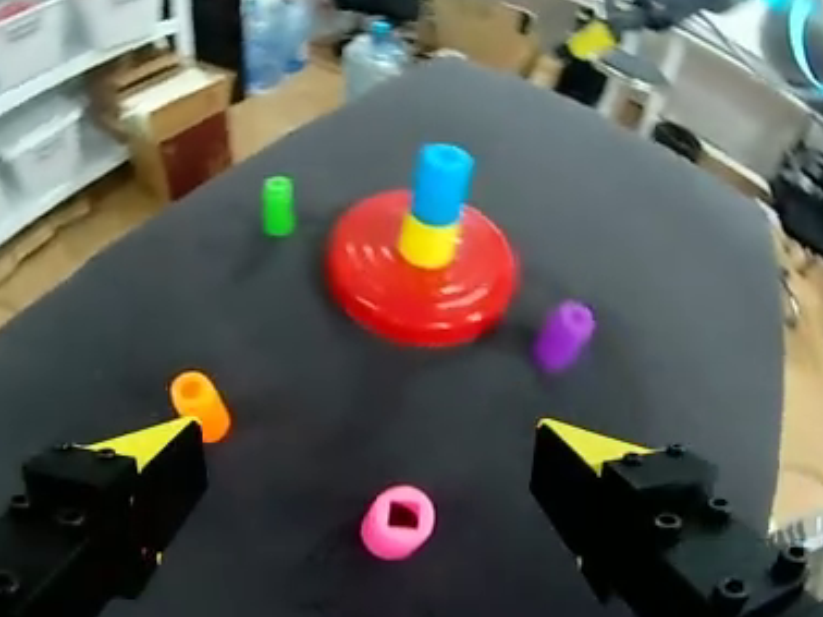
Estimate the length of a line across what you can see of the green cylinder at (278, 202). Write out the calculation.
Physical size: about 5.7 cm
Edges: (278, 177), (278, 236)
Size in pixels = 236 - 177 = 59 px
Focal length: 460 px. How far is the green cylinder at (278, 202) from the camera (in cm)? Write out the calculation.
Distance from the camera = focal length * physical size / size in pixels = 460 * 5.7 / 59 = 44.4 cm
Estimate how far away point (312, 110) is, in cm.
205.7
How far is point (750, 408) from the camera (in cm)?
33.8
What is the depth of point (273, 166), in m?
0.51
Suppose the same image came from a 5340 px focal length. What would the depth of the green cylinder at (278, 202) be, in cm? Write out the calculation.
Distance from the camera = focal length * physical size / size in pixels = 5340 * 5.7 / 59 = 515.9 cm
